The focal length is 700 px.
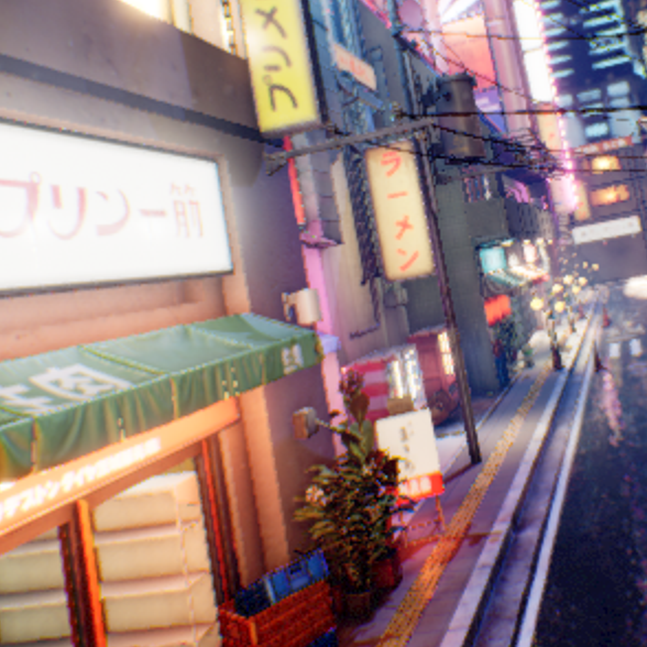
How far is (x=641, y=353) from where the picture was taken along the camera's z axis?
21678 millimetres

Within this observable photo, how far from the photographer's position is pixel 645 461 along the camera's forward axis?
11.7 meters

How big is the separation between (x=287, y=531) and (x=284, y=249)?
3300mm

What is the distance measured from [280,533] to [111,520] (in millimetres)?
1823

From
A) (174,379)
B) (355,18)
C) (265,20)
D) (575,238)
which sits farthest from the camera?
(575,238)

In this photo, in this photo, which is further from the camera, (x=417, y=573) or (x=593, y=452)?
(x=593, y=452)

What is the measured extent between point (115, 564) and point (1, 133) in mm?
5039

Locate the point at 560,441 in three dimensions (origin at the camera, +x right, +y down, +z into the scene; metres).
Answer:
(4.81, 2.33, 14.16)

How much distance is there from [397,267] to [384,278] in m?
0.42

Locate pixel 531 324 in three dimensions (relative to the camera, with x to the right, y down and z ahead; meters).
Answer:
(9.38, 0.03, 30.91)

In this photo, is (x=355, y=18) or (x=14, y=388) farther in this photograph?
(x=355, y=18)

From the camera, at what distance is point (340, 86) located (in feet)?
53.3

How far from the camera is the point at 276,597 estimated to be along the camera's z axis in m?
7.30

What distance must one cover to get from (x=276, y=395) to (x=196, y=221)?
7.32 feet

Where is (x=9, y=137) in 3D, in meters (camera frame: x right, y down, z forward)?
(-2.32, -1.47, 5.82)

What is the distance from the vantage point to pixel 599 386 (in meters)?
18.3

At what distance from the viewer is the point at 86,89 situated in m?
6.42

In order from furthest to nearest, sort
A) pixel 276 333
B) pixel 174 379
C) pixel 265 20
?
pixel 265 20
pixel 276 333
pixel 174 379

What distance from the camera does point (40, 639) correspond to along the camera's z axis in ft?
30.4

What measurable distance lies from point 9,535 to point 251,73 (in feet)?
19.0

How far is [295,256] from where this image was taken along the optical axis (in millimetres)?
9628

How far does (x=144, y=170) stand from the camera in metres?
7.20
